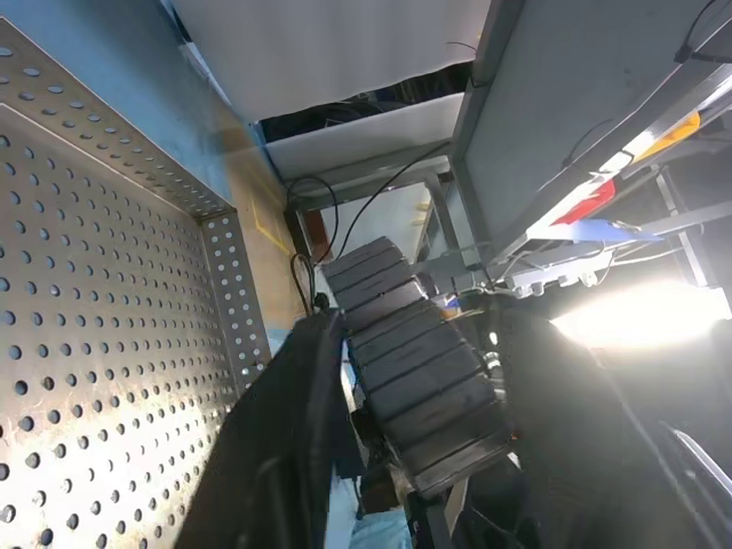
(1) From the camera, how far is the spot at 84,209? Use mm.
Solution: 250 mm
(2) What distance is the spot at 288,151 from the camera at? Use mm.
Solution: 927 mm
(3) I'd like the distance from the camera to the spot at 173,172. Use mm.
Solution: 324 mm
